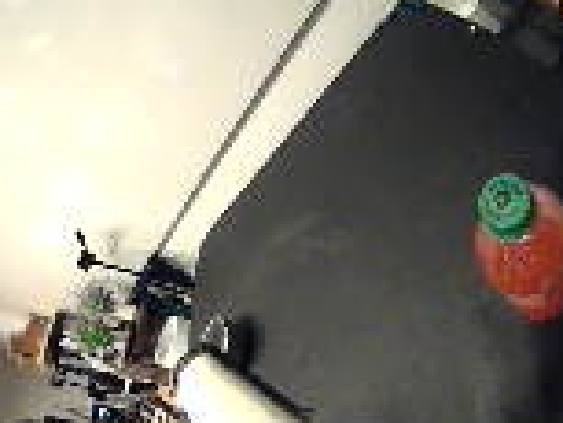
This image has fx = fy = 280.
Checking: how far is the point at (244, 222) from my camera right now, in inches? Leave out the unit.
37.1
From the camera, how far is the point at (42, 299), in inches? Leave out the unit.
67.3
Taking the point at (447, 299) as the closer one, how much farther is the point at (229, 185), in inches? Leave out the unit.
29.3
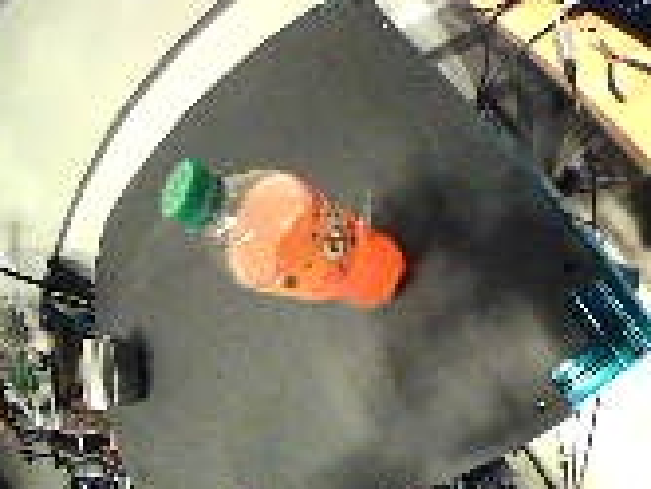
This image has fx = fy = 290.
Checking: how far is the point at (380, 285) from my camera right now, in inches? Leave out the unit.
10.2
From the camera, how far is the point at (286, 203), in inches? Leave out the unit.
6.6
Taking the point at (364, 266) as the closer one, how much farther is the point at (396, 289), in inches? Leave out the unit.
2.9
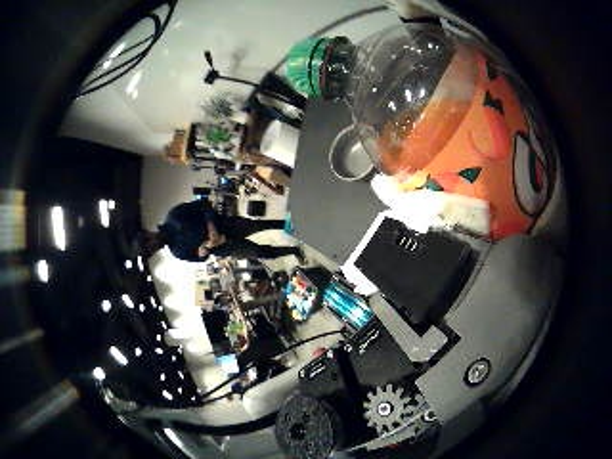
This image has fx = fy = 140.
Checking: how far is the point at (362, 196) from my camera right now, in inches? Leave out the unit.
15.0
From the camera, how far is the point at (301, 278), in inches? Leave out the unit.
65.1
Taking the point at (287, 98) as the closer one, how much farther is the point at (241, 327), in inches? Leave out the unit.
38.0
